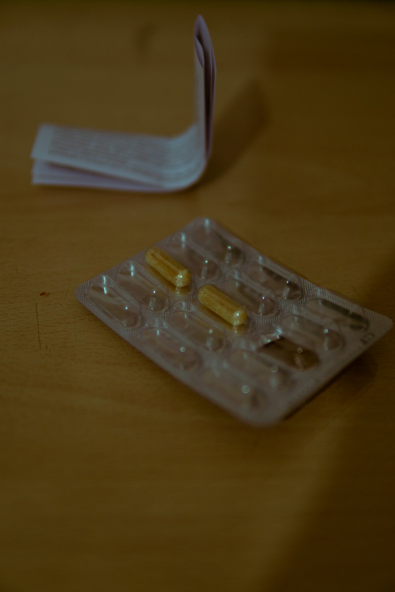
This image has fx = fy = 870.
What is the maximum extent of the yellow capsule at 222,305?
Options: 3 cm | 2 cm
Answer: 2 cm
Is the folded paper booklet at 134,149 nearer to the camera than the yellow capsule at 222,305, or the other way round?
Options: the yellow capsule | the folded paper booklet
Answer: the yellow capsule
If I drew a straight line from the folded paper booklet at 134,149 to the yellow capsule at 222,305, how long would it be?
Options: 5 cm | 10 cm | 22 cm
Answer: 10 cm
